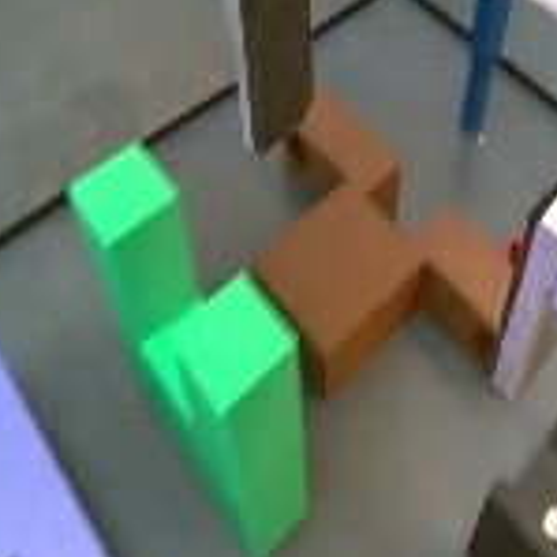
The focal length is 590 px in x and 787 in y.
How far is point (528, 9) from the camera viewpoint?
1.311 ft

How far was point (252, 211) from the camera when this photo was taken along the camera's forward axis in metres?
0.366

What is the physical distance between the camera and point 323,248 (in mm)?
305

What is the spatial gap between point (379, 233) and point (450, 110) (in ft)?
0.444

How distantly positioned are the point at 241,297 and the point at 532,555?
0.427 ft

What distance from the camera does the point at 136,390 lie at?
30.7cm

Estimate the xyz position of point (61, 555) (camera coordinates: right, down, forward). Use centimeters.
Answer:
(-7.6, 7.3, 20.9)

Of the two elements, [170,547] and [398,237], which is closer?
[170,547]

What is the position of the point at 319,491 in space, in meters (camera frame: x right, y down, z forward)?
(0.019, 0.075, 0.270)

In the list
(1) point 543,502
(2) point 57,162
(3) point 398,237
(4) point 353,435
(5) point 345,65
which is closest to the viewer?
(1) point 543,502

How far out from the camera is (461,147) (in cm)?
38.4

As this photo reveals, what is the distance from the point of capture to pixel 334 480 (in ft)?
0.895

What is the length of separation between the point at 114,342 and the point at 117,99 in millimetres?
126

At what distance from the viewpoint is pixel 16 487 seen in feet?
0.734

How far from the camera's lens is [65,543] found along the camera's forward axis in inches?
8.31

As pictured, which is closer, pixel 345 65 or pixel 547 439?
pixel 547 439

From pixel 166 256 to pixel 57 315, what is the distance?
0.407 feet

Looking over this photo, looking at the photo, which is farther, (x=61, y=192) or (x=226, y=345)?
(x=61, y=192)

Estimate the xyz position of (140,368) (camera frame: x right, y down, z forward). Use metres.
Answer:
(-0.065, 0.032, 0.285)

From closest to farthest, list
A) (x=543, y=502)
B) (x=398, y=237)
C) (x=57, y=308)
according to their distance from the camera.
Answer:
(x=543, y=502) → (x=398, y=237) → (x=57, y=308)

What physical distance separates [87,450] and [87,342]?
0.166 ft

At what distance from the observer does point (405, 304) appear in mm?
306

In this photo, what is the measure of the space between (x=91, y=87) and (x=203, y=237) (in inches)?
3.91
